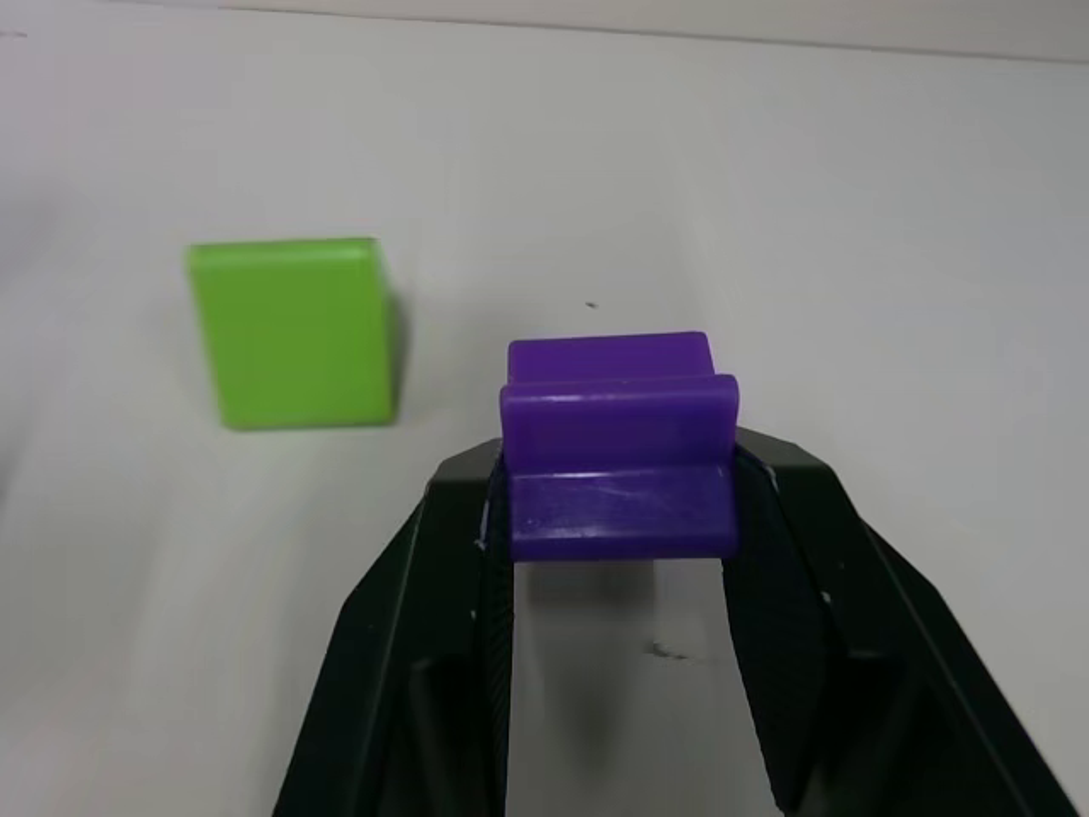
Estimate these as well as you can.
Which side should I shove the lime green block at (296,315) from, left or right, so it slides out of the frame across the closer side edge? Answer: Right.
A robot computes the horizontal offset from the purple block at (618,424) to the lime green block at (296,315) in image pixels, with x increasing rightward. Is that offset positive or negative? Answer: Negative.
